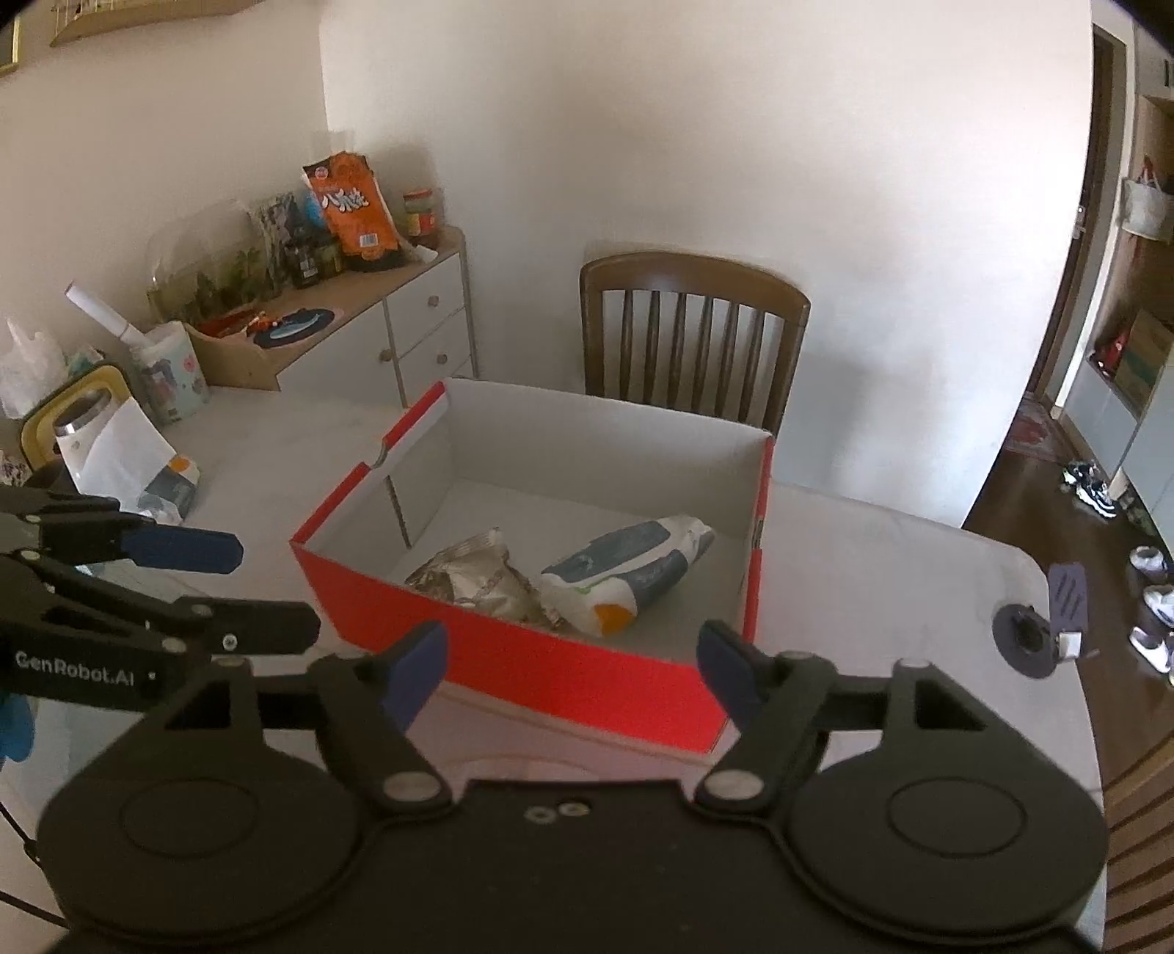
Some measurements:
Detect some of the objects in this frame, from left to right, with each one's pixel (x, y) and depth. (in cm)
- glass jar: [303, 266]; 92.0 cm
- glass jar: [329, 256]; 96.0 cm
- orange snack bag: [344, 186]; 84.8 cm
- glass jar: [422, 219]; 101.4 cm
- red and white box: [557, 472]; 47.8 cm
- wooden chair: [753, 294]; 95.5 cm

